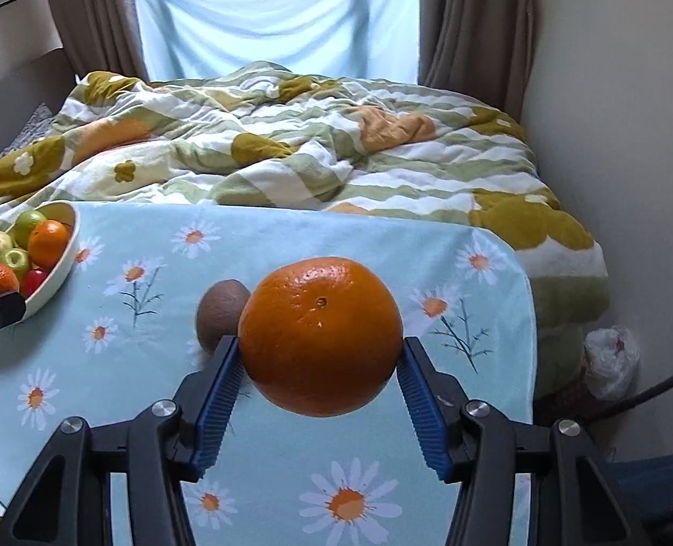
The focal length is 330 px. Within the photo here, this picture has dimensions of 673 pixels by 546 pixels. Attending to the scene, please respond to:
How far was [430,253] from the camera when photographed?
0.309 m

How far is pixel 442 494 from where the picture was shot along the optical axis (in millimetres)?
176

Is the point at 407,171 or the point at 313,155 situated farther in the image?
the point at 407,171

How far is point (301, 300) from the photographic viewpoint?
0.100 m

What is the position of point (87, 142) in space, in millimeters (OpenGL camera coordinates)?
(-731, 383, -711)

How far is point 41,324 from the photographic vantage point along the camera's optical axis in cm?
24.6

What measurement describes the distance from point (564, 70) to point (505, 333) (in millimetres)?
977

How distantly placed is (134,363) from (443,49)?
1353 millimetres

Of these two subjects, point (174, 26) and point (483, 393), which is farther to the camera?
point (174, 26)

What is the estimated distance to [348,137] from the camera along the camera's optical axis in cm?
71.8

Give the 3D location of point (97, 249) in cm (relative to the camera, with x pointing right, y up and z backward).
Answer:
(-27.9, 2.5, -31.3)

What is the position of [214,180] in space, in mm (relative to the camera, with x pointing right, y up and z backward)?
(-277, 212, -698)

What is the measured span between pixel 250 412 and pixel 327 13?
4.859 ft

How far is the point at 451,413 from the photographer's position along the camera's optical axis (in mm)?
74

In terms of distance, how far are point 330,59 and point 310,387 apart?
4.966ft

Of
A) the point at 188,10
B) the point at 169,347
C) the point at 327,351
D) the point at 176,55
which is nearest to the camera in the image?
the point at 327,351

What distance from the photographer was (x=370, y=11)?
3.490 feet

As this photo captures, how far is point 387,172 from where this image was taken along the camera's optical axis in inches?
28.37

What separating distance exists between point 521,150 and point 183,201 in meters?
0.810

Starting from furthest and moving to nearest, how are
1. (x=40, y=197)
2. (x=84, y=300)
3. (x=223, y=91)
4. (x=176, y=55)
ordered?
(x=176, y=55), (x=223, y=91), (x=40, y=197), (x=84, y=300)

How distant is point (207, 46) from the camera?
1.201 metres

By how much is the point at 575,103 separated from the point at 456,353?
909mm

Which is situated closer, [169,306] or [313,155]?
[169,306]
